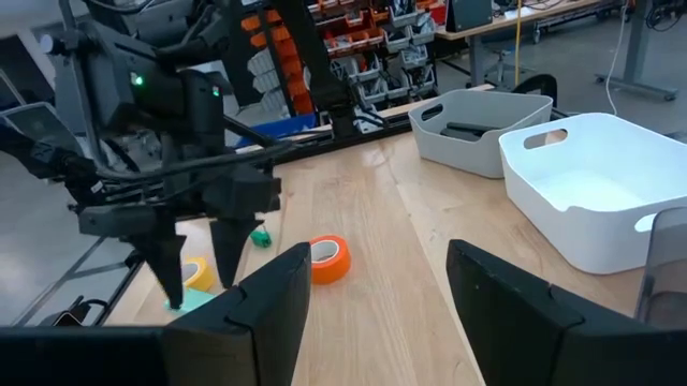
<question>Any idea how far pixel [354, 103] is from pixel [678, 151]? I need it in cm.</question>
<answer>51.7 cm</answer>
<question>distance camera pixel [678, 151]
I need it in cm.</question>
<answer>33.8 cm</answer>
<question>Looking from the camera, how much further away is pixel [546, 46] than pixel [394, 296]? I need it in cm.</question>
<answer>391.9 cm</answer>
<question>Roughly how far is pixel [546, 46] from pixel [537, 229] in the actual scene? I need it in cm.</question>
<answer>490.1 cm</answer>
